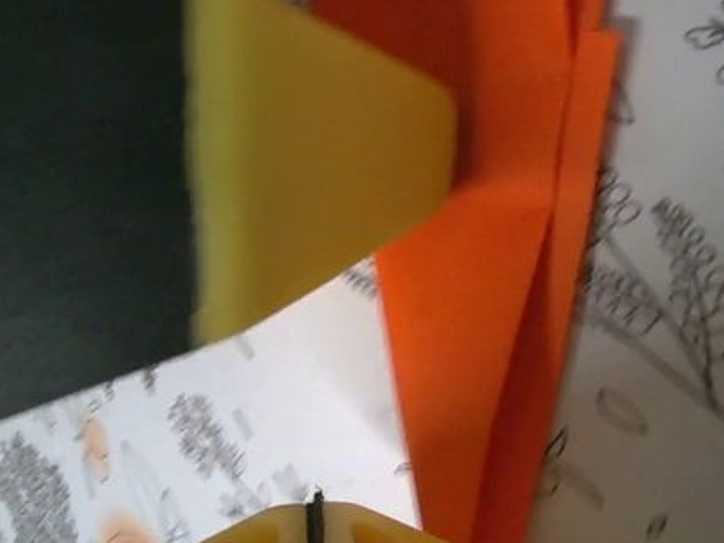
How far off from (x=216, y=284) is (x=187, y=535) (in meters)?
0.11

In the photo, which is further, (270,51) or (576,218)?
(576,218)

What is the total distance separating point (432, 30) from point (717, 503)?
6.6 cm

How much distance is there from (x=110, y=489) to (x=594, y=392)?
13.4 centimetres

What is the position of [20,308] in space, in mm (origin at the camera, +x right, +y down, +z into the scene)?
(-30, 3, 58)

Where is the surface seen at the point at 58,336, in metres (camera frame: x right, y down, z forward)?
(-0.028, 0.006, 0.060)

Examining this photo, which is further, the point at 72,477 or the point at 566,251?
the point at 72,477

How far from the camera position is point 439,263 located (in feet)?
0.31

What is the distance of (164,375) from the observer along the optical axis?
0.475 ft

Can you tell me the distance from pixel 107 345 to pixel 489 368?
0.167 feet

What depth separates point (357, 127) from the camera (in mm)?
70

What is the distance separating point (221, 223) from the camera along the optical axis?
6.1 cm

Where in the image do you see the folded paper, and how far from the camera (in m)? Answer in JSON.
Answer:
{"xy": [493, 211], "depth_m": 0.088}

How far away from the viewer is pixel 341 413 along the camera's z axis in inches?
4.48

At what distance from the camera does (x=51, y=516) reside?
0.20 meters

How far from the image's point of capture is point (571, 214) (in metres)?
0.08

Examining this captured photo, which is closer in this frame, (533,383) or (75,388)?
(75,388)

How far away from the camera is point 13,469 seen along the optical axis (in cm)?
21.3
